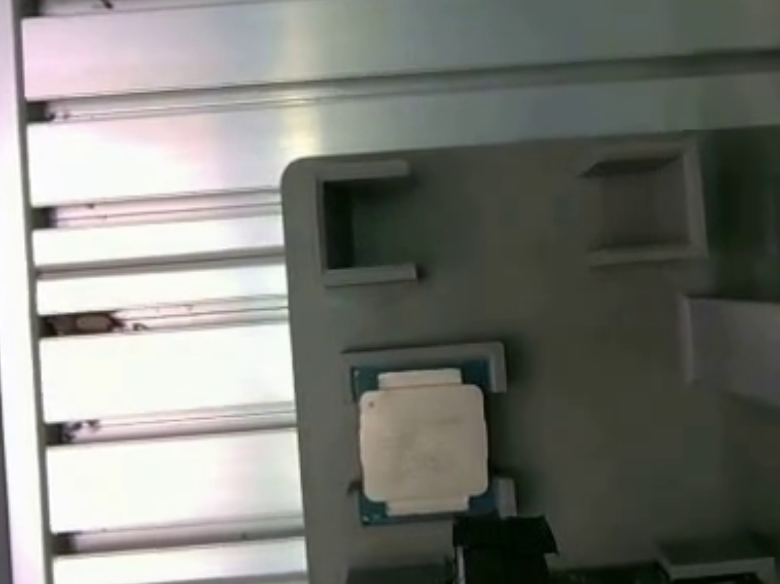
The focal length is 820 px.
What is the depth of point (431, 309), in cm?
29.5
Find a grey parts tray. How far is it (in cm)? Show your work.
Pixel: (546, 260)
Edges: (576, 140), (604, 567)
Size in pixels = √((604 - 576)² + (567 - 140)²) = 428 px
True size ≈ 15.5 cm
Distance = focal length × true size / size in pixels = 820 × 15.5 / 428 = 29.7 cm
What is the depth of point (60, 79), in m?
0.30
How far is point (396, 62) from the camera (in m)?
0.30
